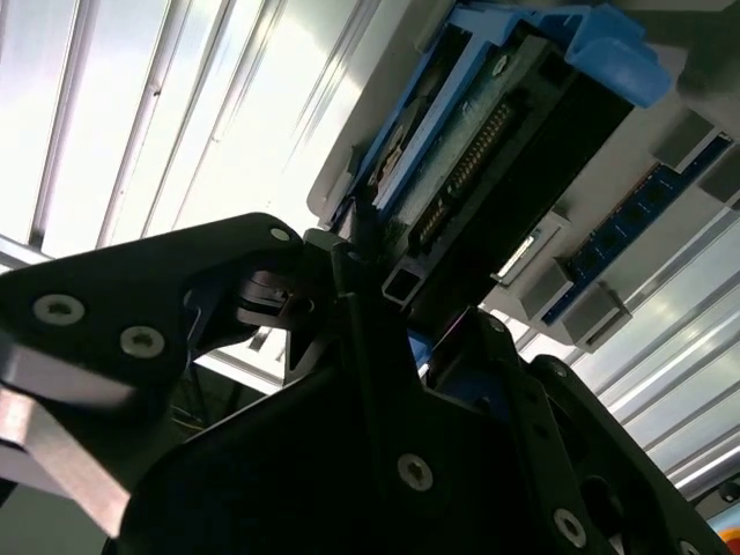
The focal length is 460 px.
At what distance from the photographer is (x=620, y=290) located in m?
0.288

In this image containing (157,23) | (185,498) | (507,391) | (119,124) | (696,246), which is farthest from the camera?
(696,246)

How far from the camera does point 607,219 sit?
10.35 inches

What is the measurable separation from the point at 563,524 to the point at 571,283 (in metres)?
0.217

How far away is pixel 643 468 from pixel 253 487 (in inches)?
3.26

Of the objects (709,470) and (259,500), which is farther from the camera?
(709,470)

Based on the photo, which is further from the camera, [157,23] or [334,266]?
[157,23]

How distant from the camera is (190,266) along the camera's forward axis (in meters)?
0.089

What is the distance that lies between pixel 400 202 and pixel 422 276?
0.032m

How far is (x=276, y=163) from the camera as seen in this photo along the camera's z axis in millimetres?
264

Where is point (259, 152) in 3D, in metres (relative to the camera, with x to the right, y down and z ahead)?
(-0.062, -0.070, 0.261)

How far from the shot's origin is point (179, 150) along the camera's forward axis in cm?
26.3

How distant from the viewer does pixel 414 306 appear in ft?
0.402

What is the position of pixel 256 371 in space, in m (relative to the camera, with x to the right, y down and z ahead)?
(-0.086, 0.075, 0.352)

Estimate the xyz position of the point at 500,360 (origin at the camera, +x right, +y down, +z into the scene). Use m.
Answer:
(0.031, 0.020, 0.109)

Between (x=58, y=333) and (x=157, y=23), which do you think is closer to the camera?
(x=58, y=333)

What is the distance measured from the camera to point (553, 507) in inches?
2.83

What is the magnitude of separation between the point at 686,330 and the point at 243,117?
1.047 ft

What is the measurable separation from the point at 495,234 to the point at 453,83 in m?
0.052

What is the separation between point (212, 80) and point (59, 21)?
7.9 centimetres

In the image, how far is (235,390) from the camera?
1354 mm

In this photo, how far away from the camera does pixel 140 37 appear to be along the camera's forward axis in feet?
0.761

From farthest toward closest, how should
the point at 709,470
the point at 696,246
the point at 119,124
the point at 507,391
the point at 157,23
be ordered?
the point at 709,470 > the point at 696,246 > the point at 119,124 > the point at 157,23 > the point at 507,391
